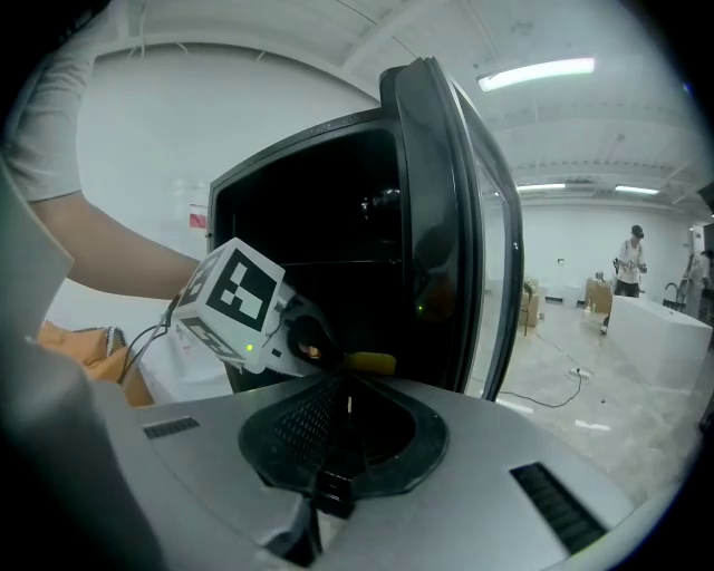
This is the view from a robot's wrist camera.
What distance is the surface at (276,278) from the camera at?
[a] 149 mm
[b] 622 mm
[c] 304 mm
a
What is the distance between the camera and the surface at (198,257)?
[a] 269 mm
[b] 133 mm
[c] 546 mm
[d] 65 mm
c
How far from the surface at (276,278) is the surface at (450,186)?
[a] 155 mm
[b] 288 mm
[c] 535 mm
a
Does the surface at (495,379) sit beyond the 180 mm mark from the camera?
[a] No
[b] Yes
b
Can you tell how far the surface at (488,163) is from the camera?
[a] 155 mm
[b] 282 mm
[c] 47 mm
[d] 85 mm
a
What's the distance to the surface at (450,186) from the camera position?
[a] 88 mm
[b] 160 mm
a
What distance separates the surface at (231,157) from the camera?
[a] 701 mm
[b] 1246 mm
[c] 394 mm
a
What's the range from the camera to the surface at (227,330)?
[a] 105 mm
[b] 221 mm
a
